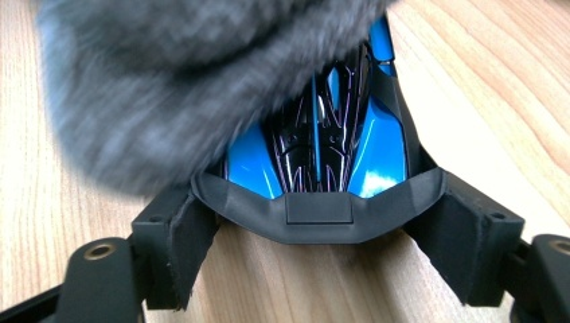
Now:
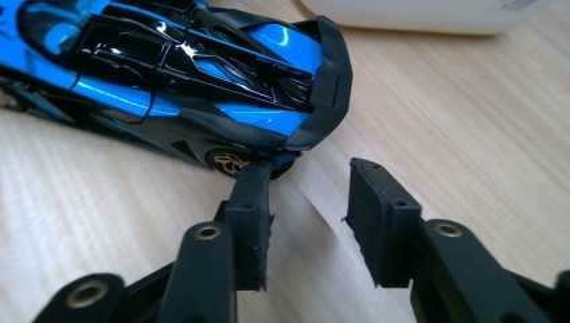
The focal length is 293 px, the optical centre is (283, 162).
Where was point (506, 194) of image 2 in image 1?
out of view
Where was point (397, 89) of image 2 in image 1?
out of view
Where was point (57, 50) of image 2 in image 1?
out of view
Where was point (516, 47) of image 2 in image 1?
out of view
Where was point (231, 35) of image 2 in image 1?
moved
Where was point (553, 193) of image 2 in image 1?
out of view
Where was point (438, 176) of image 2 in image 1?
out of view
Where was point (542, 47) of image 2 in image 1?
out of view
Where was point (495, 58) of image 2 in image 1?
out of view
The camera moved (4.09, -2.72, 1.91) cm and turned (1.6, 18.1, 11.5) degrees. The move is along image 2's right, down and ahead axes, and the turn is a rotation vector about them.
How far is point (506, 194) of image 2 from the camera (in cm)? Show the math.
In image 1: out of view, so can't triangulate
Depth ≈ 14.7 cm
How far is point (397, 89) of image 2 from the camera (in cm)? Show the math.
In image 1: out of view, so can't triangulate
Depth ≈ 16.2 cm
